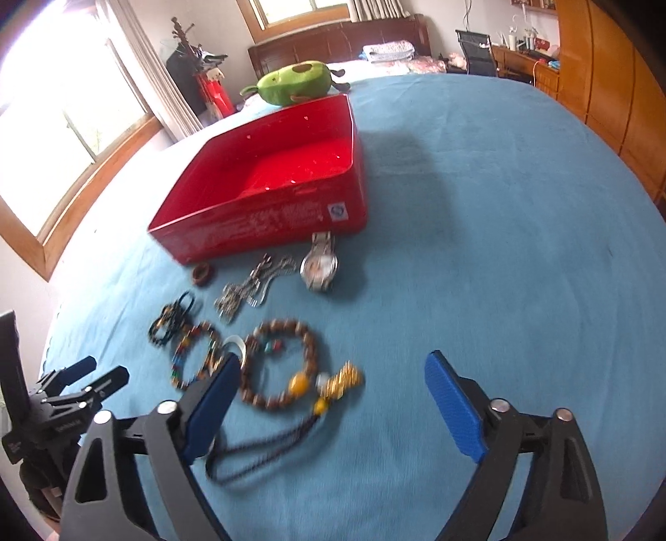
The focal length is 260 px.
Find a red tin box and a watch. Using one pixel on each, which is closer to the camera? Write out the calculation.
Red tin box: at (283, 177), depth ≈ 33.4 cm
Watch: at (317, 267), depth ≈ 21.2 cm
Depths: 21.2 < 33.4
Answer: watch
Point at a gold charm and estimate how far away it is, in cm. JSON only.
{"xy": [350, 376], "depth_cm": 17.2}
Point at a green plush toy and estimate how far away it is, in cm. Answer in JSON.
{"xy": [304, 81], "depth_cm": 45.3}
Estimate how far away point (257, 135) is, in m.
0.364
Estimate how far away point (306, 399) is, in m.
0.176
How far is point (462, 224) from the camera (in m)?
0.218
